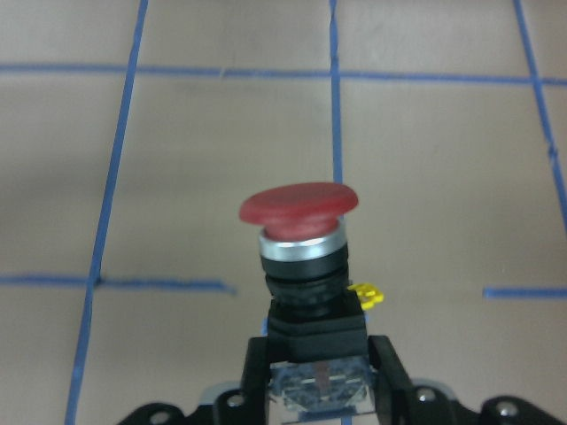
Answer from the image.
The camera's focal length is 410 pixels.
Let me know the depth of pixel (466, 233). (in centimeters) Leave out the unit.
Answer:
42.1
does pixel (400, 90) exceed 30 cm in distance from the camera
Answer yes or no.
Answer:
yes
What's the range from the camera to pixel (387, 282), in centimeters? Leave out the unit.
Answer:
40.2
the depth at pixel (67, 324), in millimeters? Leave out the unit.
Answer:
383
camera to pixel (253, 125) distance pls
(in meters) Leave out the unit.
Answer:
0.461
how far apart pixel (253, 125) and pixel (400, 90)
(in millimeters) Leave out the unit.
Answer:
177
